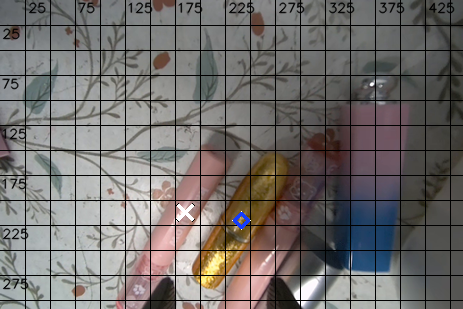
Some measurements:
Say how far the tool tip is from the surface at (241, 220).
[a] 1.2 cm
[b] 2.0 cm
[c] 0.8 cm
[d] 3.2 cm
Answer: [d]
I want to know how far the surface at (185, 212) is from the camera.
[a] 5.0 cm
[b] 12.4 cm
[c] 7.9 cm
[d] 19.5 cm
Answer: [b]
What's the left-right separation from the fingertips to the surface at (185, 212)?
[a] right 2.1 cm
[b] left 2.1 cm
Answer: [b]
